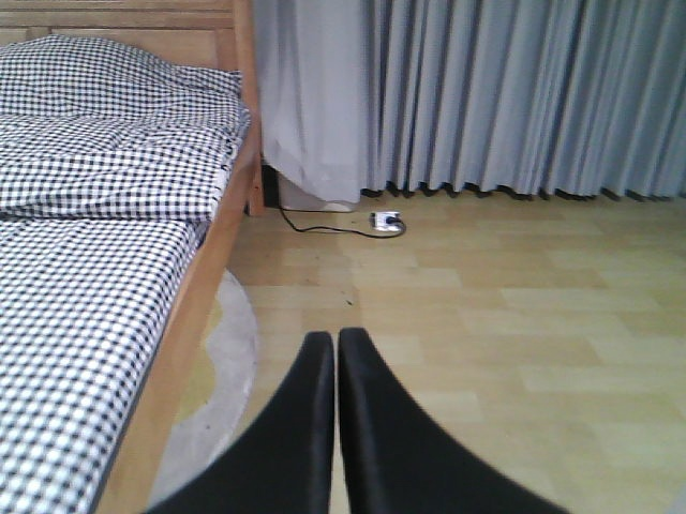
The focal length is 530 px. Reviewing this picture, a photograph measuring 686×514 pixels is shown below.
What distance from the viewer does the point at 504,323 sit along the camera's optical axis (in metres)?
1.633

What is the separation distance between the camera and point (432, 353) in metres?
1.506

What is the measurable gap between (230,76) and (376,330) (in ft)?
3.445

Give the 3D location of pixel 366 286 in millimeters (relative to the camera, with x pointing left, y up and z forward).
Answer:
(-112, -175, 1793)

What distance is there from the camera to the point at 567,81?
7.189ft

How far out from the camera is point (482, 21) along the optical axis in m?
2.072

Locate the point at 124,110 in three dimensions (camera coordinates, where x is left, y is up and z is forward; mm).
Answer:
(655, 391, 1682)

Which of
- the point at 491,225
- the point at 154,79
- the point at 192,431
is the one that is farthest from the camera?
the point at 491,225

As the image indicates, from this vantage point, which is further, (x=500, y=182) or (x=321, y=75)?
(x=500, y=182)

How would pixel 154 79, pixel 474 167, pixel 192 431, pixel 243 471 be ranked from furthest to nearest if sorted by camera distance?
pixel 474 167
pixel 154 79
pixel 192 431
pixel 243 471

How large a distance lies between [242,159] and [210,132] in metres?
0.303

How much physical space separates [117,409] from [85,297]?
225mm

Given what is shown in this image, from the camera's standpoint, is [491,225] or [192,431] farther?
[491,225]

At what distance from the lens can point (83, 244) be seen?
1025 millimetres

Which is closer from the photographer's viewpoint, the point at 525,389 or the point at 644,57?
the point at 525,389

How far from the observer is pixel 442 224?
221.1 cm

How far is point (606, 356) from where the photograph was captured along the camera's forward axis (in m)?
1.515

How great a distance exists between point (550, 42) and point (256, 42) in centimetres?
114.6

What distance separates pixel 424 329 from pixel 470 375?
0.214 meters

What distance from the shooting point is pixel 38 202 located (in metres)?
1.104

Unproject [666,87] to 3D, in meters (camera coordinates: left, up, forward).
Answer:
(-1.361, 0.605, 2.192)

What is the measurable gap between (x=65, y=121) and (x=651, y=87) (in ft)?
7.106

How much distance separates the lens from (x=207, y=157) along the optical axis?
4.190ft
